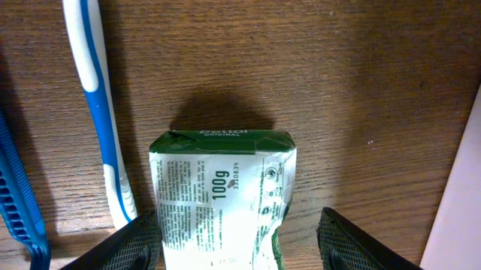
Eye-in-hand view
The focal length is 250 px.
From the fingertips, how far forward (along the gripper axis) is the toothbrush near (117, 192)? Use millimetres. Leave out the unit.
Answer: 14
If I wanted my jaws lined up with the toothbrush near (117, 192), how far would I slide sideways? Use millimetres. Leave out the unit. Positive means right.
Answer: -54
